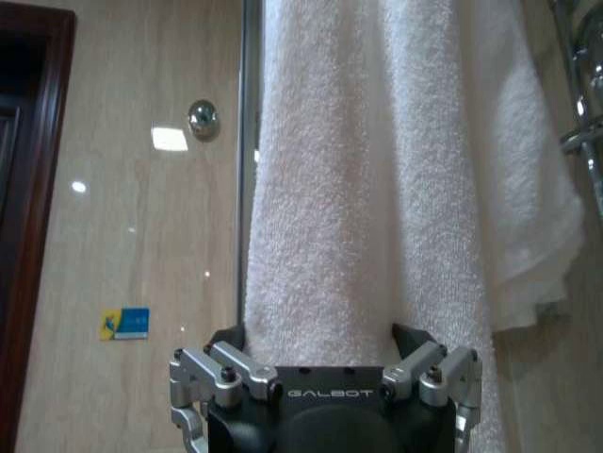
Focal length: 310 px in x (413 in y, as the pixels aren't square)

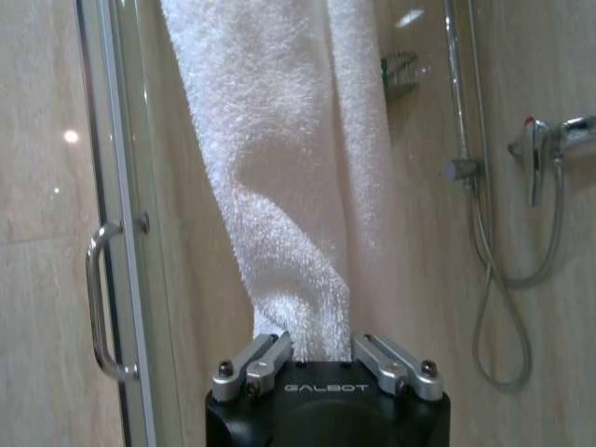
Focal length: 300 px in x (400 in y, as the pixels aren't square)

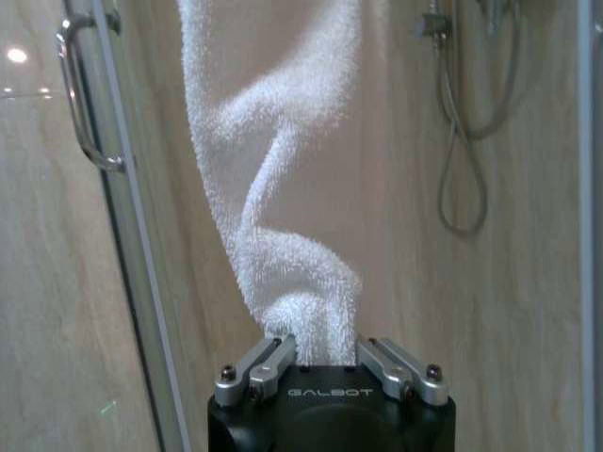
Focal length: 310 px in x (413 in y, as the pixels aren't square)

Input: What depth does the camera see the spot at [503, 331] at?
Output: 827 millimetres
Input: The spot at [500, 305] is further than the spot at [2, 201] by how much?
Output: 128 millimetres
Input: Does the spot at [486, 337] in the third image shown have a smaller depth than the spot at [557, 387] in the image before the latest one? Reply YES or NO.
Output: NO
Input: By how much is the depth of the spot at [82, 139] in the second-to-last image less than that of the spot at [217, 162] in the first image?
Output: 203 millimetres
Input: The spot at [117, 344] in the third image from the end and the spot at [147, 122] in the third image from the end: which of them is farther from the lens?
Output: the spot at [147, 122] in the third image from the end
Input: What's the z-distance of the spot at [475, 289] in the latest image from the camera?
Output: 876 millimetres
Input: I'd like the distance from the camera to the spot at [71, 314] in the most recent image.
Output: 763 millimetres
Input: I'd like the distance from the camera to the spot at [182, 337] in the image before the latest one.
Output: 825 millimetres
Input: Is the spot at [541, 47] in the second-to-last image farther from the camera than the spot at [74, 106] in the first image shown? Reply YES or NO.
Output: NO
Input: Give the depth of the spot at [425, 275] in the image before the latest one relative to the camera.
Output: 983 millimetres
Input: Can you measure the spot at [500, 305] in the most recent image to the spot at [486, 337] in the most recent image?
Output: 89 millimetres
